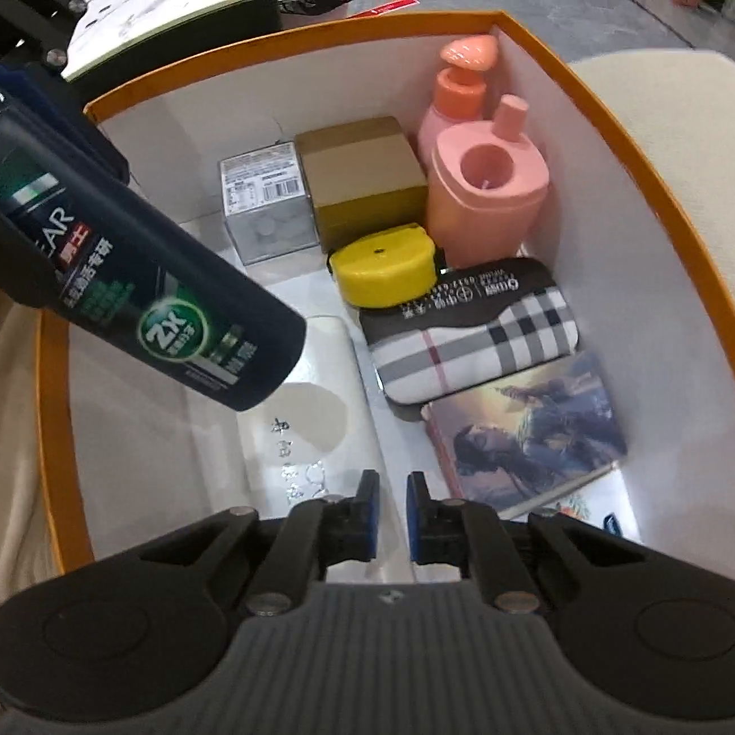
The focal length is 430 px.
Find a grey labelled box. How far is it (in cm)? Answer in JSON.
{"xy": [266, 198], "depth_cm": 18.7}
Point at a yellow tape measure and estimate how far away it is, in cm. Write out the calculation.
Position in the image: (384, 271)
Edge pixels: (337, 284), (435, 254)
Size in the image = √((435 - 337)² + (284 - 254)²) = 102 px
Physical size ≈ 4.7 cm
Distance from the camera = focal length · physical size / size in the image = 430 · 4.7 / 102 = 19.8 cm
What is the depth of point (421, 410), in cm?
19.2
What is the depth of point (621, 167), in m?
0.133
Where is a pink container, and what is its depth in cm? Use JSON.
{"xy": [486, 192], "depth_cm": 16.1}
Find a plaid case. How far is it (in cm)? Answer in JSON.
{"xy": [475, 333], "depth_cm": 18.9}
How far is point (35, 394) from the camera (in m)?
0.090
